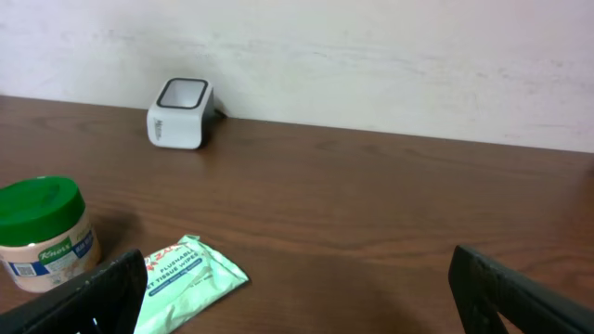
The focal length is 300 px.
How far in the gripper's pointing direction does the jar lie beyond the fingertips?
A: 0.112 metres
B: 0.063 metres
A
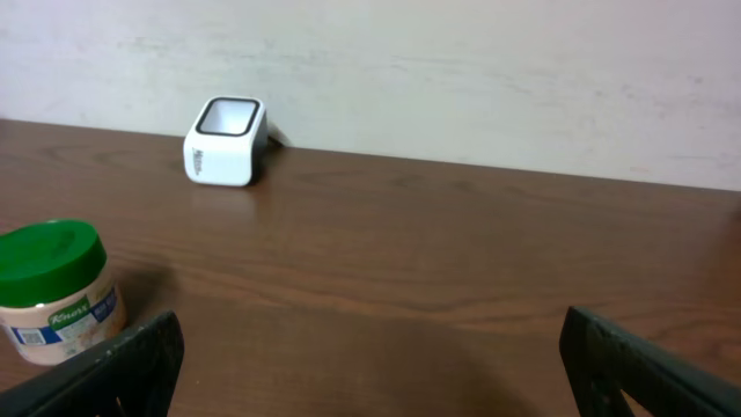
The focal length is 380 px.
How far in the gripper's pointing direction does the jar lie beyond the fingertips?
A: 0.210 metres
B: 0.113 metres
B
